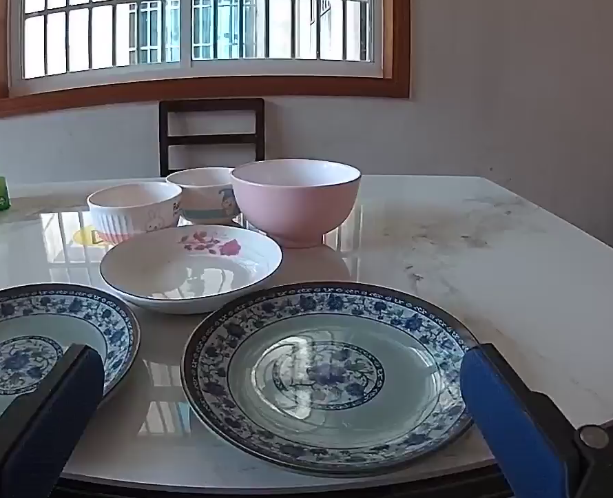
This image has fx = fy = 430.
From the lens, pixel (x=418, y=133) is about 1.46 meters away.
In this photo, of pixel (x=352, y=425) and pixel (x=13, y=174), the one closer to the camera is pixel (x=352, y=425).
Pixel (x=195, y=14) and pixel (x=352, y=425) are 1.53 meters apart.
The distance from the camera to pixel (x=189, y=55) comes out to 1.31 meters.
From where the picture was taken, pixel (x=192, y=439) is about 0.23 meters away.
